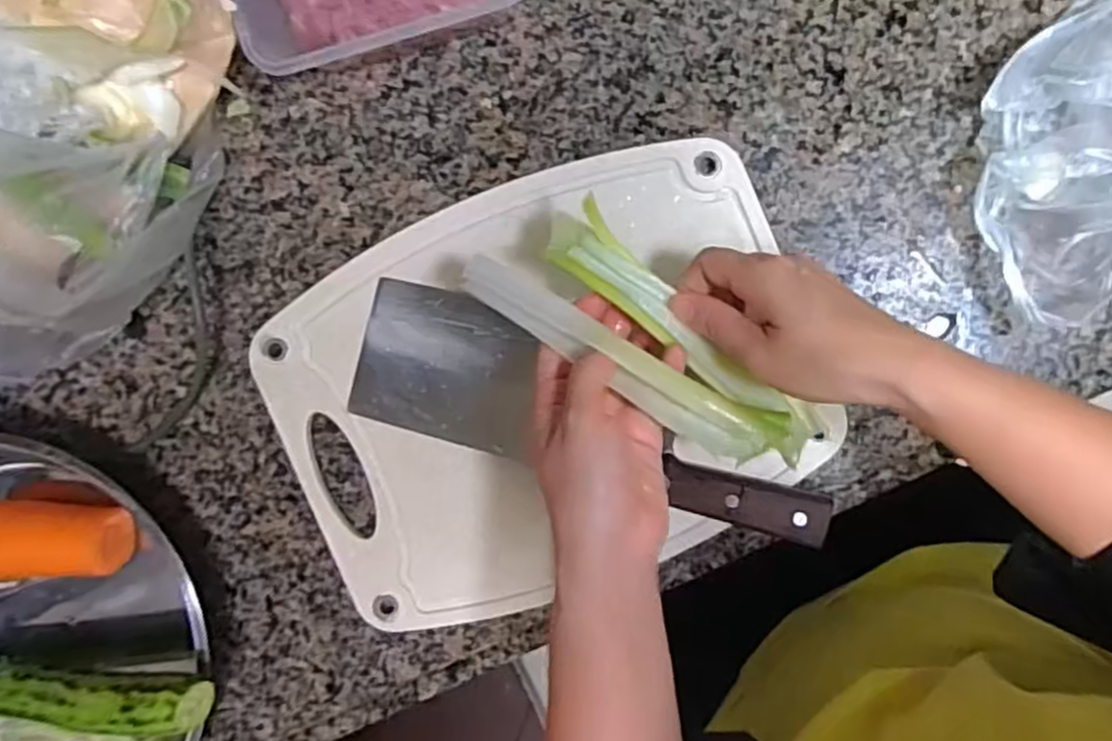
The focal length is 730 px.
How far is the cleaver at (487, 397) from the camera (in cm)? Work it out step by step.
Edges: (357, 362), (834, 501)
Real span ≈ 31.4 cm
Span in the image = √((834 - 357)² + (501 - 362)²) = 497 px
Depth = focal length × real span / span in the image = 730 × 31.4 / 497 = 46.1 cm
